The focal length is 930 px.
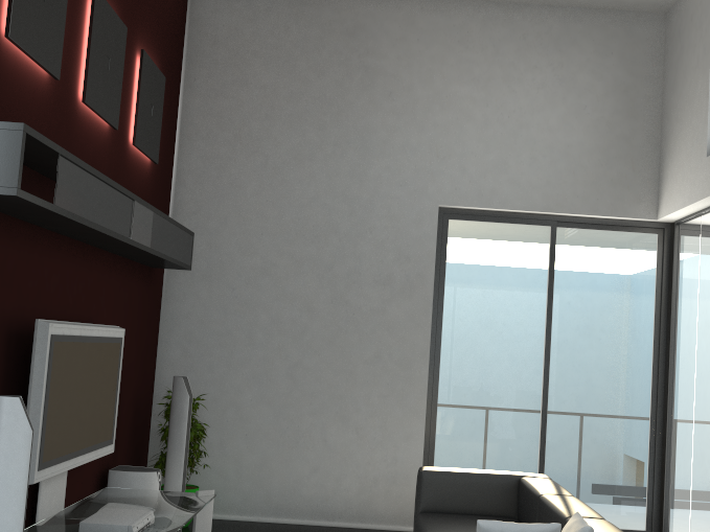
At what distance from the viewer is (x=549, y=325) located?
778cm

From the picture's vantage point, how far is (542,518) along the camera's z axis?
17.5 ft

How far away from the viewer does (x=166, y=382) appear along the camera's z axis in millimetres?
7710

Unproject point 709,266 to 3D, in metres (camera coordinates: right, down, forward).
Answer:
(2.67, 0.00, 6.88)

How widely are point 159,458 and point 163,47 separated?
3.17m

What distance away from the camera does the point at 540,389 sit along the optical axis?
774 centimetres

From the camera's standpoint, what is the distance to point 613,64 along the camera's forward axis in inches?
310

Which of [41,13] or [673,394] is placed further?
[673,394]

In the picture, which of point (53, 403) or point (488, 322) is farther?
point (488, 322)

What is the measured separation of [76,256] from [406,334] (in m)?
3.06

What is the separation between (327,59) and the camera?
7928 millimetres

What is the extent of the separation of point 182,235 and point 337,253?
4.57 feet

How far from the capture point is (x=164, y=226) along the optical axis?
6395mm

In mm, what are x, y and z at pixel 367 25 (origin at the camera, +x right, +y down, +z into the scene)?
(110, -2059, 7948)

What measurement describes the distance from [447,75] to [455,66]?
0.11 meters

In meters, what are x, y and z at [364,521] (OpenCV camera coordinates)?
(0.08, 2.08, 7.57)

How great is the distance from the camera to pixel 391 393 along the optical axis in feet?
25.1

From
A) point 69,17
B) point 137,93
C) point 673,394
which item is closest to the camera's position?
point 69,17

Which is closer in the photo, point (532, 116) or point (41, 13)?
point (41, 13)

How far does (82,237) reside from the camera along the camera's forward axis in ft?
17.5

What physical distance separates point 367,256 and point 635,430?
2.68 m

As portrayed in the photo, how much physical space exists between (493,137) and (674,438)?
2.89 metres

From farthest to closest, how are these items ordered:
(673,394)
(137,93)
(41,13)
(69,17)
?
(673,394) > (137,93) > (69,17) > (41,13)
